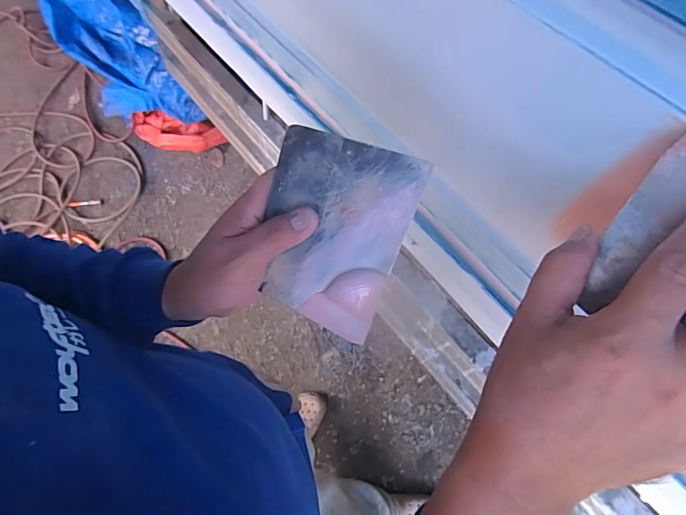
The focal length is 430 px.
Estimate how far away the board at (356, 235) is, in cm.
29.7
